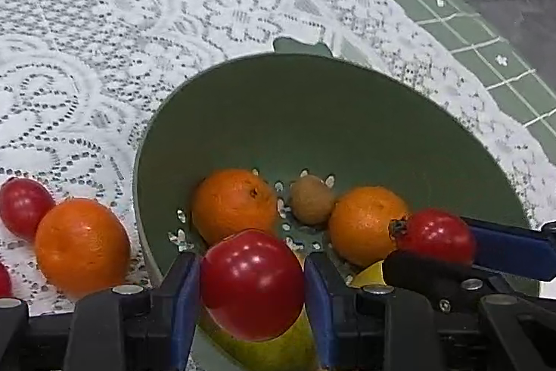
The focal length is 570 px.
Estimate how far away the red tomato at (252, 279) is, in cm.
15.5
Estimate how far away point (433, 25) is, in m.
0.55
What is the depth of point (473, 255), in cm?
21.0
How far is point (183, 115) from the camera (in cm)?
27.1
